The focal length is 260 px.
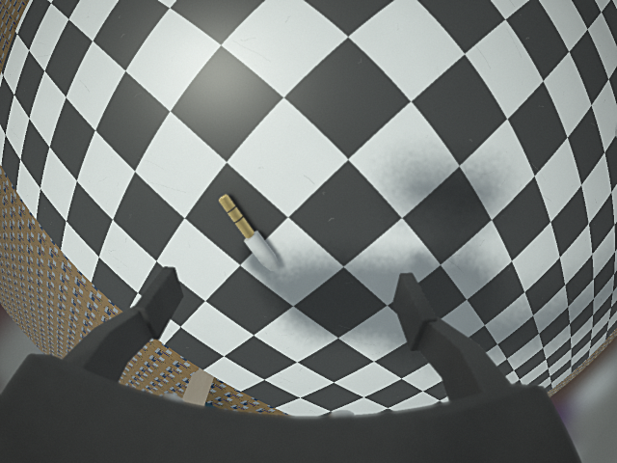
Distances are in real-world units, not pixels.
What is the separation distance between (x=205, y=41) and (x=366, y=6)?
3.62 inches

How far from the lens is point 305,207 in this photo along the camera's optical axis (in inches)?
6.06

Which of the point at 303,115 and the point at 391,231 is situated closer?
the point at 303,115

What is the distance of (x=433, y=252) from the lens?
0.535ft

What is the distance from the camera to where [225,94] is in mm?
127

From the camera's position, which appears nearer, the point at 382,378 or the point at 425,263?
the point at 425,263

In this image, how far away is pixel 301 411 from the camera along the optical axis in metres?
0.261

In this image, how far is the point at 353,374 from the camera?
0.730 feet

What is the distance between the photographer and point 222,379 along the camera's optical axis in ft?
0.782

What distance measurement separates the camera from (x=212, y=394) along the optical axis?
1.642m

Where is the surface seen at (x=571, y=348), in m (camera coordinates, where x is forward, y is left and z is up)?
(0.227, -0.410, -0.183)

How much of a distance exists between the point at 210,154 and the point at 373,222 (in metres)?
0.106

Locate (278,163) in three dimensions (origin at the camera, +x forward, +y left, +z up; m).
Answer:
(0.143, 0.017, 0.038)

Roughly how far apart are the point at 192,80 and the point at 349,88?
90 mm

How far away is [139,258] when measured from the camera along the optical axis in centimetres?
17.6

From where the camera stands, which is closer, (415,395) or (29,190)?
(29,190)

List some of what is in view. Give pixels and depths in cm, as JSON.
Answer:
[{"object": "plug", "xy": [251, 235], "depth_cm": 15.4}]

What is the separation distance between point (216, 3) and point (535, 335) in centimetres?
41.7
